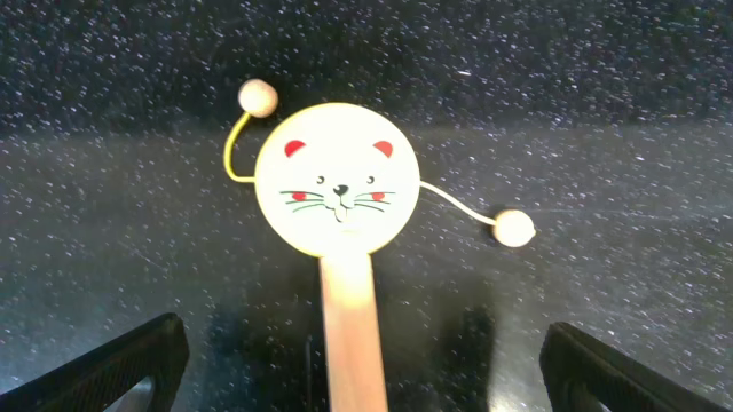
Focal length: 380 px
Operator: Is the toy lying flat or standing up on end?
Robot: Lying flat
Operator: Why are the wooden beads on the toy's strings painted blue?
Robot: The beads aren't blue; they are a plain, light wood colour.
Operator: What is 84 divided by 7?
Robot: 84 divided by 7 is 12.
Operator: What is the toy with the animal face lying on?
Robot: A dark speckled surface
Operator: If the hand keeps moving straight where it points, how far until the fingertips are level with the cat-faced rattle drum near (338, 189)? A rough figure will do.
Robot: 2 cm
